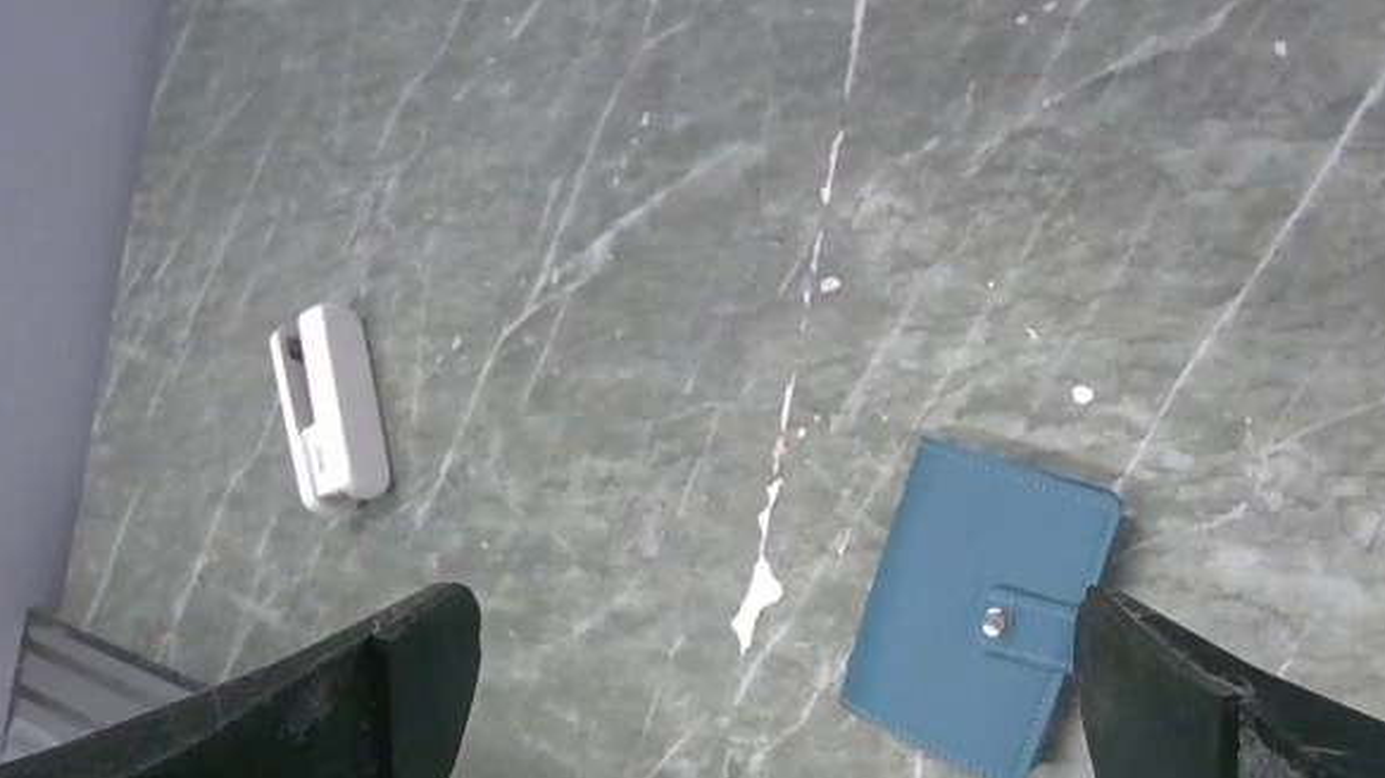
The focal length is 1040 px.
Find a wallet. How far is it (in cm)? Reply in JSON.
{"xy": [1000, 534], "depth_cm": 35.5}
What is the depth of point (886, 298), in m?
0.403
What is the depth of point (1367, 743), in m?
0.086
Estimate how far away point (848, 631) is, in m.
0.398
